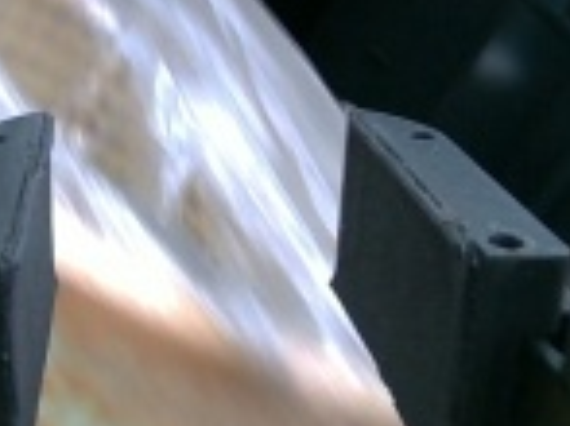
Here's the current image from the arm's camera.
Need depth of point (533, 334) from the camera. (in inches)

About 3.2 in from the camera.

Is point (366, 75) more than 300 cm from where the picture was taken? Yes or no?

no

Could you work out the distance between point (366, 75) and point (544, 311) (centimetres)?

170.7 cm

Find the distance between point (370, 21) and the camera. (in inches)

Depth: 68.8 in.

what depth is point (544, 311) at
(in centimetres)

Looks like 8.0 cm.

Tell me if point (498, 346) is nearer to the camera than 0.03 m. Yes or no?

no

